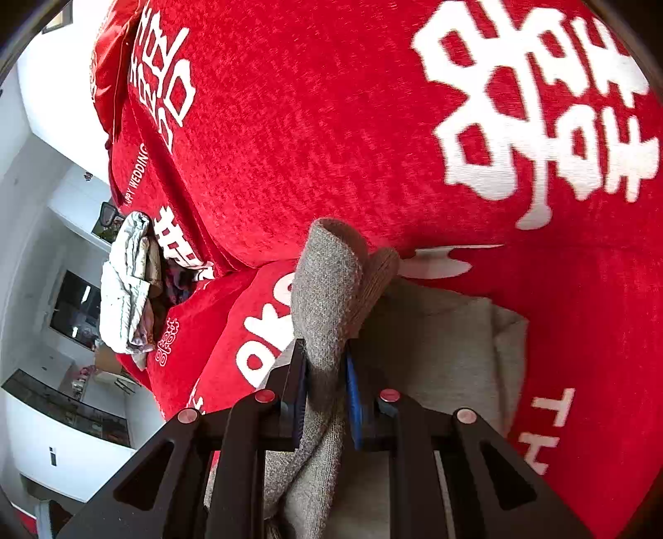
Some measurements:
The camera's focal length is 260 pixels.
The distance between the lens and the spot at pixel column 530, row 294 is 169 millimeters.
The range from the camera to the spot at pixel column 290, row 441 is 61 millimeters.
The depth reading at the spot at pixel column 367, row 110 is 146 millimeters.
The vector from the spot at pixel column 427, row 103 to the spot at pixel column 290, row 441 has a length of 183 millimeters.
